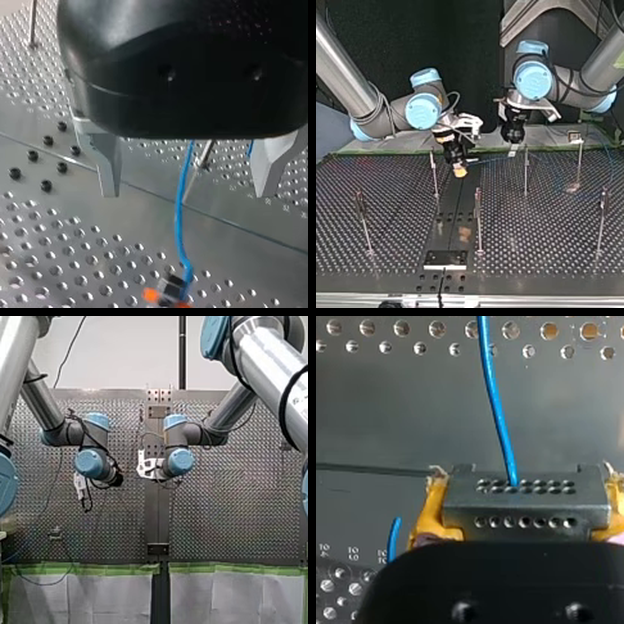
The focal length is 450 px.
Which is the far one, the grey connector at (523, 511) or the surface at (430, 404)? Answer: The surface at (430, 404)
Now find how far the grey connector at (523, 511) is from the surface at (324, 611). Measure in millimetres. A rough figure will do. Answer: About 243 mm
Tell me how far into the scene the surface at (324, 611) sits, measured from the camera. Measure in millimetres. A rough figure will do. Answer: About 315 mm
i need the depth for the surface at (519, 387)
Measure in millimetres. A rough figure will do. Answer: About 239 mm
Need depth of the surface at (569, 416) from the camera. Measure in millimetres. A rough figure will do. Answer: About 235 mm
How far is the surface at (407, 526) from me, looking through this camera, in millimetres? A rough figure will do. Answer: About 280 mm
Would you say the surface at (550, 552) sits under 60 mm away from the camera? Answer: No
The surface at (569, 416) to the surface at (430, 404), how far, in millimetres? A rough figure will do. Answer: About 78 mm
